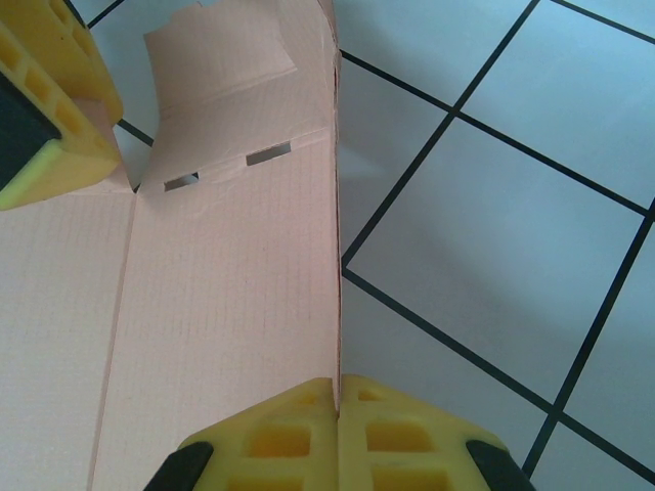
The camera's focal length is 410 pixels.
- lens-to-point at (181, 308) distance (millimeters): 151
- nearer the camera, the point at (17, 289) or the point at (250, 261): point at (250, 261)
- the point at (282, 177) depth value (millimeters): 150
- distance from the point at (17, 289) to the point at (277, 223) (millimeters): 117
